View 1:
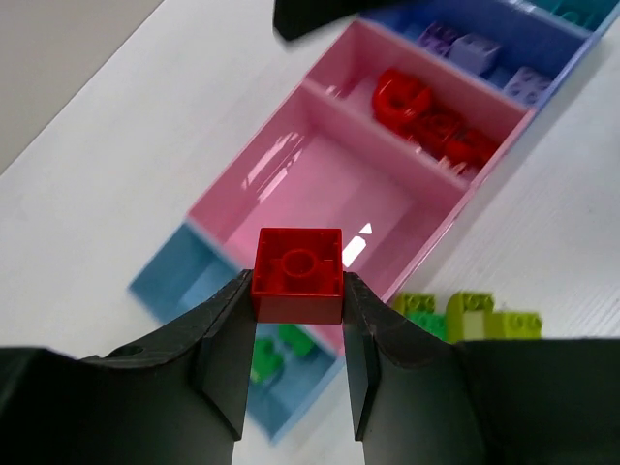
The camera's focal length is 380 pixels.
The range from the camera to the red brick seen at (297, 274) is 0.13 m.
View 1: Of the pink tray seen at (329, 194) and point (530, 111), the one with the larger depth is the pink tray seen at (329, 194).
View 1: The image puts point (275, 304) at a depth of 0.13 m.
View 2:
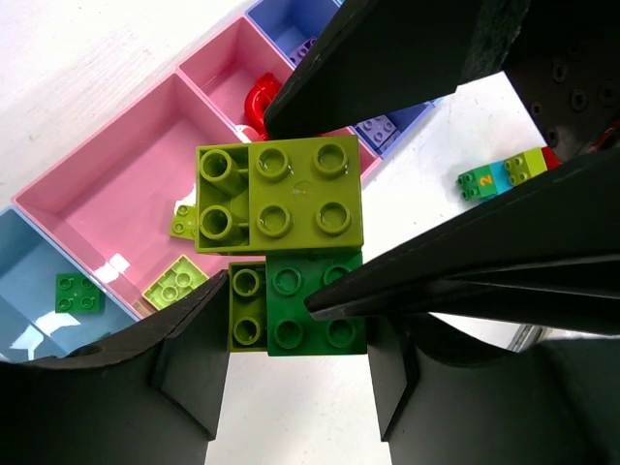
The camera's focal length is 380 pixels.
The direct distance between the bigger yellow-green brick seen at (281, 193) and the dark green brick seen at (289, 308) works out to 0.04 m.
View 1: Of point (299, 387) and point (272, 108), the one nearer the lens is point (299, 387).
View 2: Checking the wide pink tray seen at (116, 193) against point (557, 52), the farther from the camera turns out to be the wide pink tray seen at (116, 193).
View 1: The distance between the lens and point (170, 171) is 0.40 m.
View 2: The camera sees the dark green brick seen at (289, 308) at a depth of 0.12 m.
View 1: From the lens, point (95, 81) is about 0.45 m away.
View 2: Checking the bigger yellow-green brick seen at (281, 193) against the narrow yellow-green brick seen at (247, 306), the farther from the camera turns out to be the narrow yellow-green brick.
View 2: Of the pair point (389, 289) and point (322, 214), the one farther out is point (322, 214).
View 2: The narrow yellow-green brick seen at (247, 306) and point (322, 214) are 0.05 m apart.
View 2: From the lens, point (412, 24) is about 0.10 m away.
